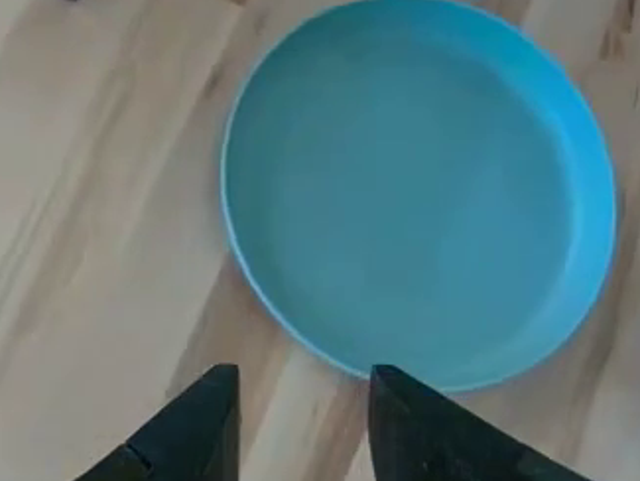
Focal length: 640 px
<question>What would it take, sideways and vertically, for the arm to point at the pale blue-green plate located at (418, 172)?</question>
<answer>Right 6.9 cm and up 0.0 cm.</answer>
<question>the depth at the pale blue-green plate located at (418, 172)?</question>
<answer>31.0 cm.</answer>
